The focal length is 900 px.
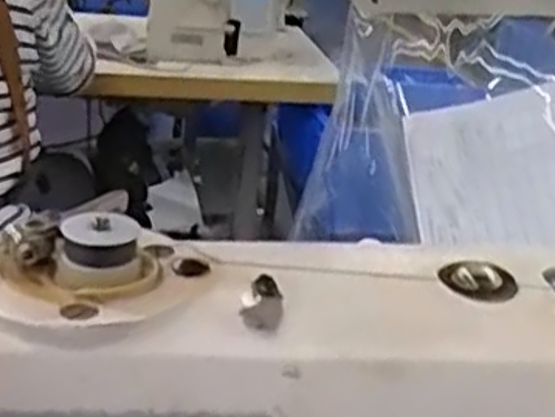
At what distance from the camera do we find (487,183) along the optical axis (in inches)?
26.02

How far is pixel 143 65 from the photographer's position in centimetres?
158.1

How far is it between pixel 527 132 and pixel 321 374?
0.404 metres

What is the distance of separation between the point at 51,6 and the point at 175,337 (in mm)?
1000

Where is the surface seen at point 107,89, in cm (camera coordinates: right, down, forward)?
(-27.4, -19.3, 146.6)

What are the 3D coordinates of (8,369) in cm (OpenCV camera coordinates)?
(-8.0, 4.8, 27.9)

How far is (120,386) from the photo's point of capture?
11.09 inches

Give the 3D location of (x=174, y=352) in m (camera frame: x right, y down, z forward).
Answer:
(-0.032, 0.044, 0.287)

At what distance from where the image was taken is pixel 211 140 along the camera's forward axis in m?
2.650

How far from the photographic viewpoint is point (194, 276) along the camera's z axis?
318 mm

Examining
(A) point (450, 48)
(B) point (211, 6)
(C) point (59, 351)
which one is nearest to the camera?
(C) point (59, 351)

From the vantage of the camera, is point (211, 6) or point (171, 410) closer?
point (171, 410)

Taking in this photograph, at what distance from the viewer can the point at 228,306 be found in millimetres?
302

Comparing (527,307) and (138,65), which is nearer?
(527,307)

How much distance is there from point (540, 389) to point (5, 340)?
16.9 centimetres

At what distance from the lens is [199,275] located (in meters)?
0.318

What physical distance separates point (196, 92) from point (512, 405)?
1262mm

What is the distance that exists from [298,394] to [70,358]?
7.1 cm

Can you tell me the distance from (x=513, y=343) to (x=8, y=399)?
0.163 metres

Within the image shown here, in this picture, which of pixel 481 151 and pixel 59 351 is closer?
pixel 59 351

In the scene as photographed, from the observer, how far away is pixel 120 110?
5.121 ft

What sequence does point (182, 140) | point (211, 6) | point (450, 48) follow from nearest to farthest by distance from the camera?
point (450, 48)
point (211, 6)
point (182, 140)

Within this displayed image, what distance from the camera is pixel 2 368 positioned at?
0.913 ft
